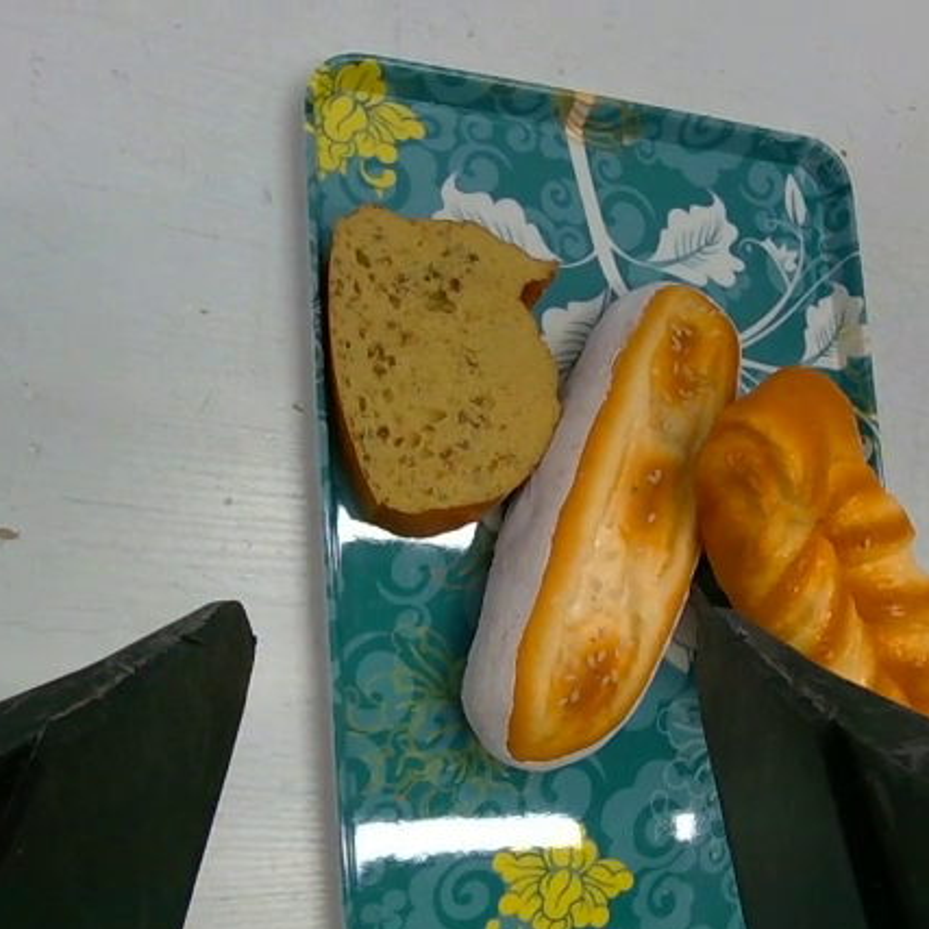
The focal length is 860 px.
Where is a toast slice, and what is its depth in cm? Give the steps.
Position in the image: (442, 370)
Edges: (437, 220), (449, 528)
Size in the image = sqrt((449 - 437)^2 + (528 - 220)^2) = 308 px
Real size: about 11.5 cm
Distance = focal length * real size / size in the image = 860 * 11.5 / 308 = 32.1 cm
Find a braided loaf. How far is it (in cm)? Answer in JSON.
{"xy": [832, 544], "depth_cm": 32.2}
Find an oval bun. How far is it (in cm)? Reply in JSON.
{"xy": [603, 534], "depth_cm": 30.6}
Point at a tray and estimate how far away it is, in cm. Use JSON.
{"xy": [475, 912], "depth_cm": 32.2}
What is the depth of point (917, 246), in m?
0.45
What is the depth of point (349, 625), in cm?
31.5
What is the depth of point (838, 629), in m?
0.31
